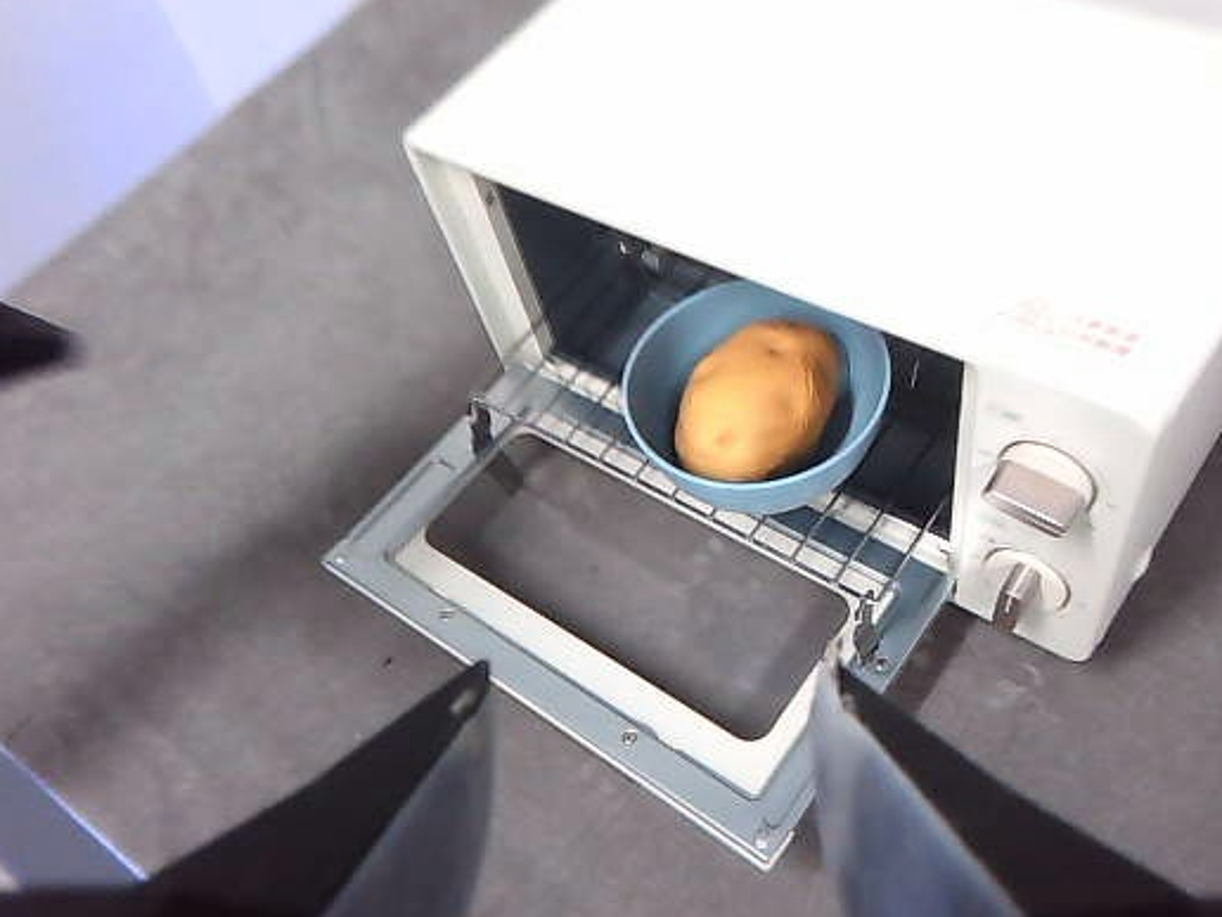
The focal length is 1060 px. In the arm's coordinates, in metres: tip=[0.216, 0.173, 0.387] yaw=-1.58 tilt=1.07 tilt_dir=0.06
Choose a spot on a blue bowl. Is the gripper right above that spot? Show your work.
Blue bowl: at (676, 342)
Going straight down, the gripper lands: below the image
Gap right in the image ≈ -0.016 m
Gap up in the image ≈ 0.312 m
Image right, in the arm's axes = (cos(yaw), sin(yaw)) = (cos(-1.58), sin(-1.58)) = (-0.009, -1.000)
Image up, in the arm's axes = (-sin(yaw), cos(yaw)) = (1.000, -0.009)
Move = gap right × image right + gap up × image up = -0.016 × (-0.009, -1.000) + 0.312 × (1.000, -0.009) = (0.312, 0.013) m
Target = tip + move = (0.216, 0.173) + (0.312, 0.013) = (0.528, 0.186) m
Length of the move = √(0.312² + 0.013²) = 0.312 m
Lined up (within 0.02 m)? 0.312 ≥ 0.02, so no
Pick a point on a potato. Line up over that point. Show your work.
Potato: at (761, 396)
Going straight down, the gripper lands: below the image
Gap right in the image ≈ 0.023 m
Gap up in the image ≈ 0.258 m
Image right, in the arm's axes = (cos(yaw), sin(yaw)) = (cos(-1.58), sin(-1.58)) = (-0.009, -1.000)
Image up, in the arm's axes = (-sin(yaw), cos(yaw)) = (1.000, -0.009)
Move = gap right × image right + gap up × image up = 0.023 × (-0.009, -1.000) + 0.258 × (1.000, -0.009) = (0.258, -0.025) m
Target = tip + move = (0.216, 0.173) + (0.258, -0.025) = (0.474, 0.148) m
Length of the move = √(0.258² + (-0.025)²) = 0.259 m
Already lined up (within 0.02 m)? 0.259 ≥ 0.02, so no
